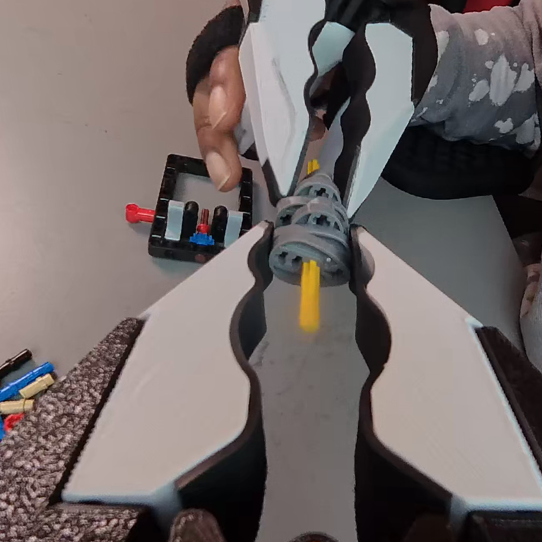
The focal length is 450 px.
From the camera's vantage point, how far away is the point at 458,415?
72 millimetres

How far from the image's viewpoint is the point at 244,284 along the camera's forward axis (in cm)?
10.7

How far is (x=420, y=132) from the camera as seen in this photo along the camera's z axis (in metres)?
0.38

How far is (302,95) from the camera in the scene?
154 mm

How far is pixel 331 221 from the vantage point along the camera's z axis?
0.13 m

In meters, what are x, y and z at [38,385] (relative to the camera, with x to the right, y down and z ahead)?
(-0.093, 0.047, 0.196)

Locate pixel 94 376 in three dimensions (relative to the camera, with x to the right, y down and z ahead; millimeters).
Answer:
(-31, 19, 85)

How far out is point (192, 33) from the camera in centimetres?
44.9

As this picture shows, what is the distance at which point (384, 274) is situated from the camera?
0.357 ft

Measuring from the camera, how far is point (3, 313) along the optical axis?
0.22 m

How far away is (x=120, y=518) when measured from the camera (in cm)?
6.3
